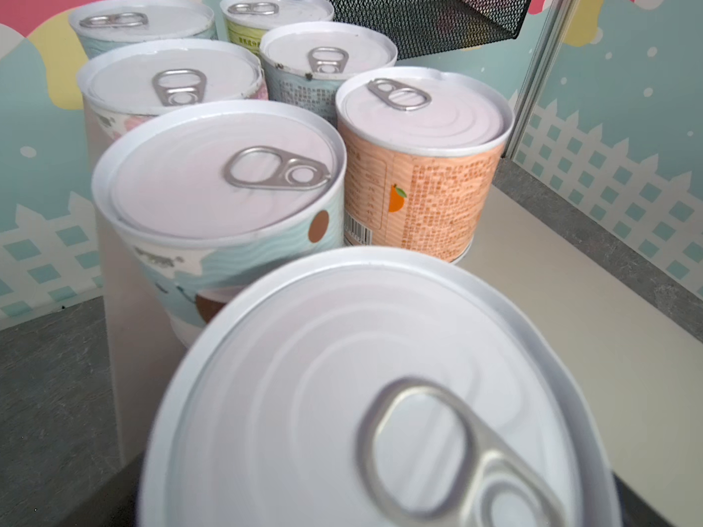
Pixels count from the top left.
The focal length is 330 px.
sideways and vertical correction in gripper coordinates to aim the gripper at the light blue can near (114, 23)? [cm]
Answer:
Move 14 centimetres to the left and 10 centimetres up.
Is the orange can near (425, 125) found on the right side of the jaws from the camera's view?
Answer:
yep
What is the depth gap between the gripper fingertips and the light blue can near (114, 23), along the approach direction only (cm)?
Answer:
Estimated 16 centimetres.
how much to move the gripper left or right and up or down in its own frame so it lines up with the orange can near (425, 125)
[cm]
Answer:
The sideways and vertical offset from the gripper's axis to the orange can near (425, 125) is 3 centimetres to the right and 7 centimetres up.
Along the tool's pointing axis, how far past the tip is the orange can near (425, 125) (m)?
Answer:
About 0.08 metres along the axis.
